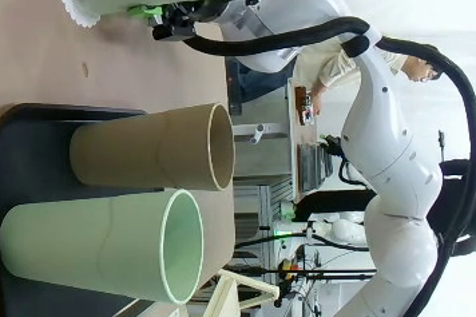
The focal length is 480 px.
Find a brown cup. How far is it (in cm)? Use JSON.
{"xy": [177, 147], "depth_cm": 42.4}
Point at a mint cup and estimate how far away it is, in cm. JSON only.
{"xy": [135, 246], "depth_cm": 31.7}
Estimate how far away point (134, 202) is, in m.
0.339
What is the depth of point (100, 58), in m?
0.570
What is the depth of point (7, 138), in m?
0.396
